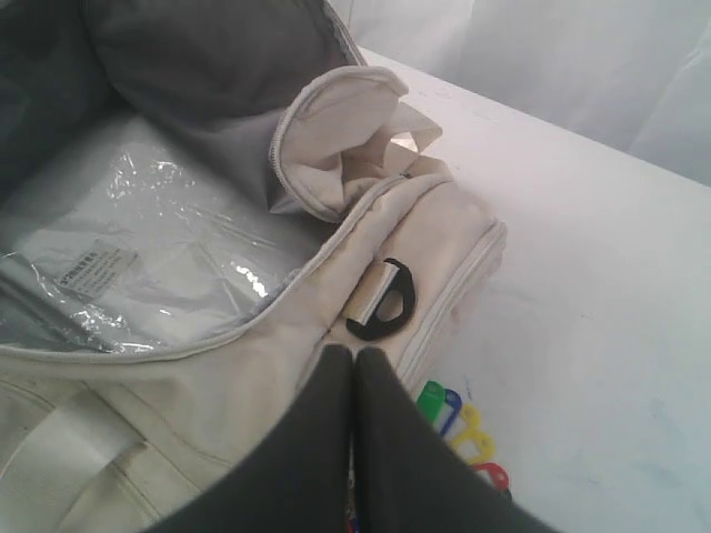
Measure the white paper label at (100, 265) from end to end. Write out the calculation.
Actual size ≈ 4.1 cm
Opposite edges: (73, 291), (119, 248)
Size in pixels = √((119 - 73)² + (291 - 248)²) = 63 px
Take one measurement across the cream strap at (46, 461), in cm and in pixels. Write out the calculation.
Actual size ≈ 3.6 cm
Opposite edges: (24, 440), (81, 493)
Size in pixels = √((81 - 24)² + (493 - 440)²) = 78 px
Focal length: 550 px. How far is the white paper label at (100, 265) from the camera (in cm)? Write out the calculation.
Depth = focal length × actual size / size in pixels = 550 × 4.1 / 63 = 35.8 cm
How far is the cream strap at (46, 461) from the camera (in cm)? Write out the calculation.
Depth = focal length × actual size / size in pixels = 550 × 3.6 / 78 = 25.4 cm
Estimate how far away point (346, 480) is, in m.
0.072
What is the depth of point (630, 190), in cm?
58.9
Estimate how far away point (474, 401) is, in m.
0.430
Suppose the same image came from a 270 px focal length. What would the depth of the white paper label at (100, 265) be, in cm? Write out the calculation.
Depth = focal length × actual size / size in pixels = 270 × 4.1 / 63 = 17.6 cm
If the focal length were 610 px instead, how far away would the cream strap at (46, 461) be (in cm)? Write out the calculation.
Depth = focal length × actual size / size in pixels = 610 × 3.6 / 78 = 28.2 cm
